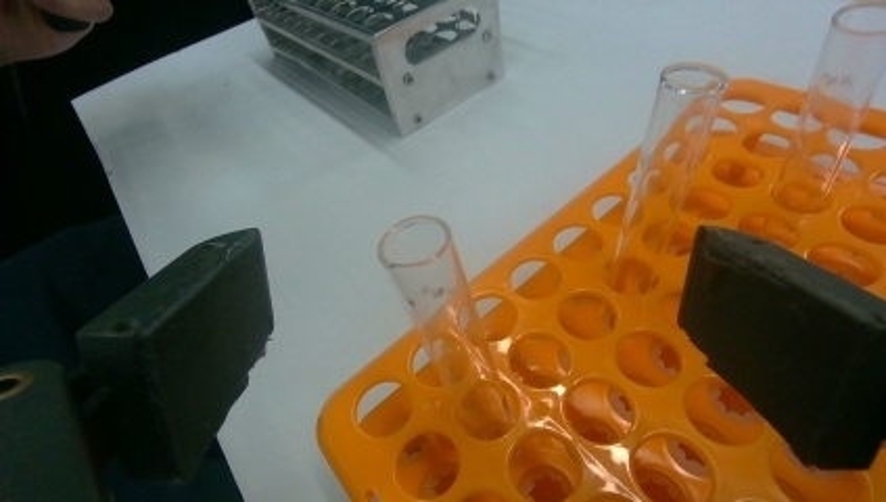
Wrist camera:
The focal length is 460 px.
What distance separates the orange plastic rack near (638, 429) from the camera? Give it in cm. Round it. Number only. 12
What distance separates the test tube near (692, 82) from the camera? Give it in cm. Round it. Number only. 11
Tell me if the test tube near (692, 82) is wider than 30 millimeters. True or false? false
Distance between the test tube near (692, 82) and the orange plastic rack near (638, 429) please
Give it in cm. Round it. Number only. 9
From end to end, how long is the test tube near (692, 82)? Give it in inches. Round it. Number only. 3
